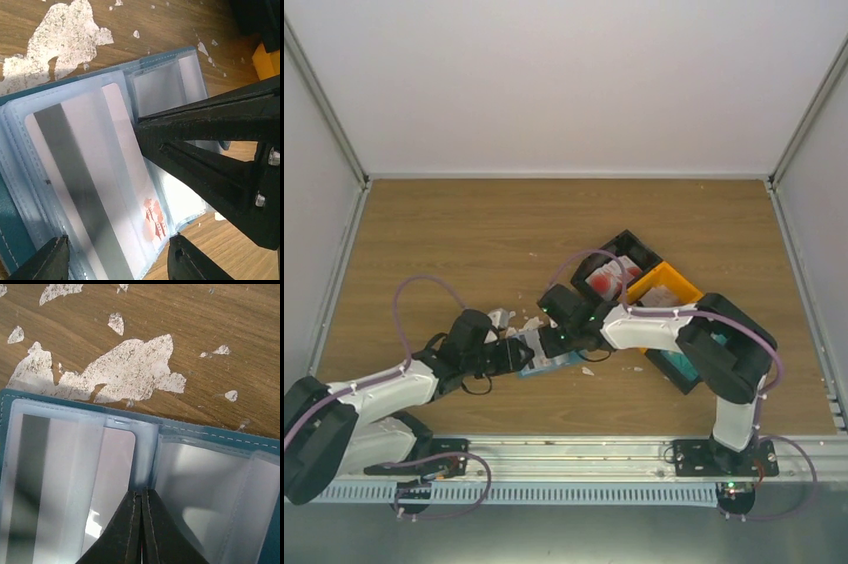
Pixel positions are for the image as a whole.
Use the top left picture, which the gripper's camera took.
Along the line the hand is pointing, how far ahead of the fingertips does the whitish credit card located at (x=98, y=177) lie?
The axial distance from the jaws to the whitish credit card located at (x=98, y=177) is 0.023 m.
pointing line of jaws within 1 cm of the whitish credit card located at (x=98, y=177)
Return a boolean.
False
